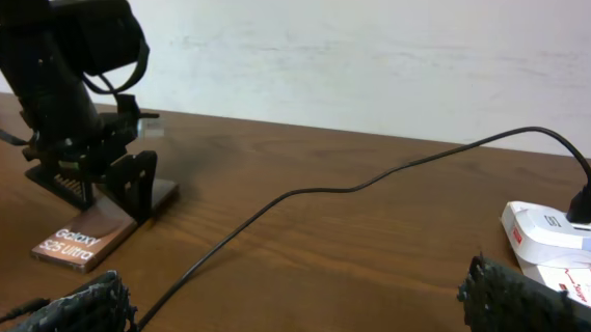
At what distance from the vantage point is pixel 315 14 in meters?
0.539

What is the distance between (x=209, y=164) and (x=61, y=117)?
0.226m

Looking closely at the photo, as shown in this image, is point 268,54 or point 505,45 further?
point 268,54

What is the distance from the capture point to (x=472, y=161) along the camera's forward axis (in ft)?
1.713

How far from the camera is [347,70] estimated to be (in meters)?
0.570

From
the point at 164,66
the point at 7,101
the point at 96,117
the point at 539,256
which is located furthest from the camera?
the point at 7,101

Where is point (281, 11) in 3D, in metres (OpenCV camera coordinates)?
(-0.022, -0.252, 0.551)

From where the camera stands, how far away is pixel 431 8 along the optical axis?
1.623 feet

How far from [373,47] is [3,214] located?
55.6cm

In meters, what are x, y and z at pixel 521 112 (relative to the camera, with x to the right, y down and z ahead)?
(0.353, -0.083, 0.533)

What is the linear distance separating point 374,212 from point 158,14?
0.521 metres

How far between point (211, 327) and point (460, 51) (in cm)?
50.1

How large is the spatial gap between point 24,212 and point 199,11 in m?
0.412

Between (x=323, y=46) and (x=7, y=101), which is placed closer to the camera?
(x=323, y=46)

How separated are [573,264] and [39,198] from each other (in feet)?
1.903

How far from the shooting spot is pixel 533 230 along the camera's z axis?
299mm

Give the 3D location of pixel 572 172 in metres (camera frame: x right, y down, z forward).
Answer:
(0.401, 0.010, 0.494)

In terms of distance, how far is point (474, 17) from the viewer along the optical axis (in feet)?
1.597

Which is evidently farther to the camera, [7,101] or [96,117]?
[7,101]

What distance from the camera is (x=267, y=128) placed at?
62.6cm

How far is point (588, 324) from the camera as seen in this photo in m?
0.063

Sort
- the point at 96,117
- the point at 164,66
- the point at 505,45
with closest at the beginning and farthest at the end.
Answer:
1. the point at 96,117
2. the point at 505,45
3. the point at 164,66

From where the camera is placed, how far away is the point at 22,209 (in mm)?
399
